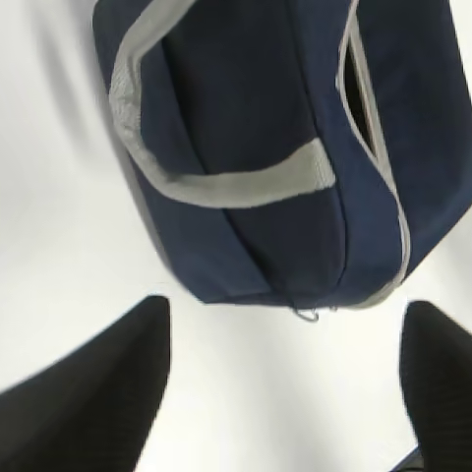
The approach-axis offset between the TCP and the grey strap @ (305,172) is 0.102m.
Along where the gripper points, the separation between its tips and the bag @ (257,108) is 0.130m.
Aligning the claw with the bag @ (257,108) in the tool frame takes 0.015m to the left and 0.040m up.
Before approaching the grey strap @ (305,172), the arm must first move 0.007m to the right and 0.017m up.
